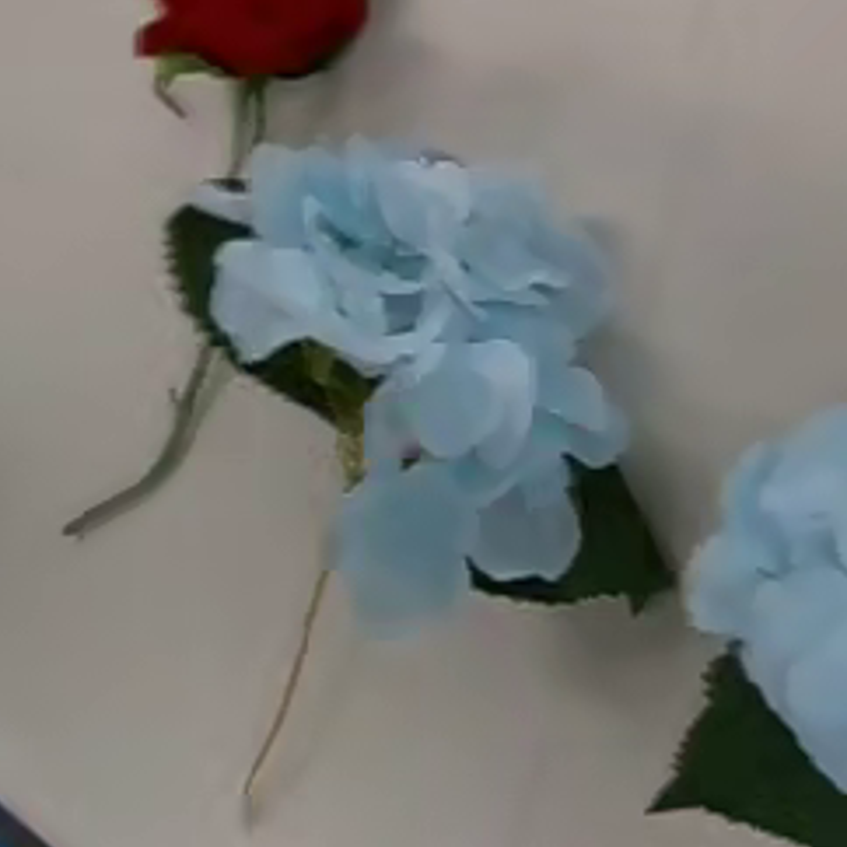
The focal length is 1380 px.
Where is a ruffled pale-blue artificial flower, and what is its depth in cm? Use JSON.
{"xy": [474, 316], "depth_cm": 39.0}
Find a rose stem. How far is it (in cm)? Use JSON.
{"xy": [183, 435], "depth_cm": 55.8}
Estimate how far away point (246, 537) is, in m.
0.54
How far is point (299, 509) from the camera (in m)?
0.52
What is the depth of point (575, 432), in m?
0.41
